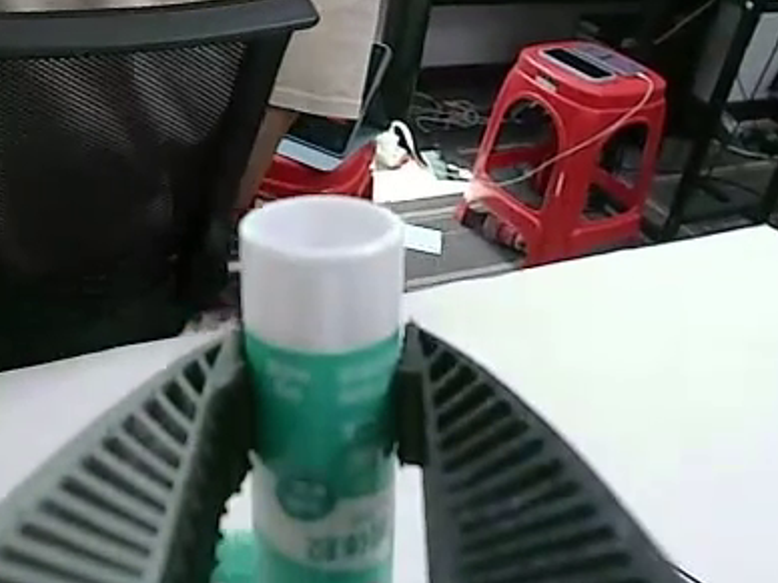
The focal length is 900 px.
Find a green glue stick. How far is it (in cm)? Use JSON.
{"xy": [319, 255], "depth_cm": 11.0}
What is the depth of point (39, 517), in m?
0.086
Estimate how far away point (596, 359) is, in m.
0.541
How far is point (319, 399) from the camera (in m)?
0.115
